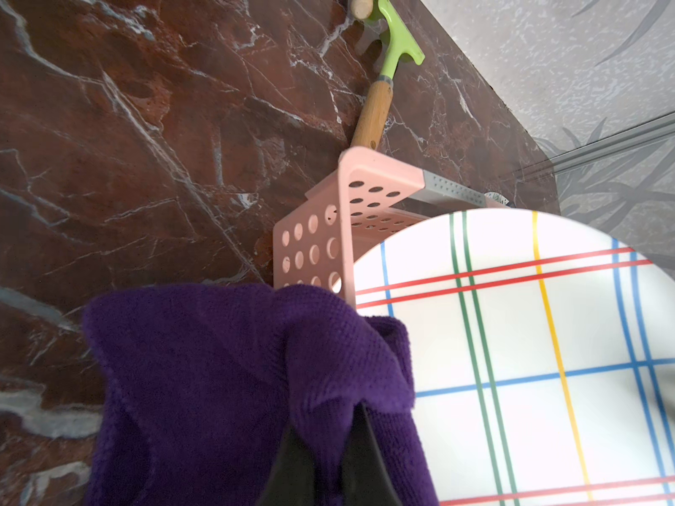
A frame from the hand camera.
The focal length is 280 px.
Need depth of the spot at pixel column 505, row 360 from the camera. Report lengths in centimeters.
17.3 centimeters
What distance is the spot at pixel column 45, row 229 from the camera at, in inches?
4.7 inches
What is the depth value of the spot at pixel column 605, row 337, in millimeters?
168 millimeters
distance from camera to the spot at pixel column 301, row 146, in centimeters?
21.7 centimeters
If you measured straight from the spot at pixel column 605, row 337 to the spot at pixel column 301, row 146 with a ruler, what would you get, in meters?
0.224 meters
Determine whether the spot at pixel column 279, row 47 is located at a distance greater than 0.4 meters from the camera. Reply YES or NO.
NO
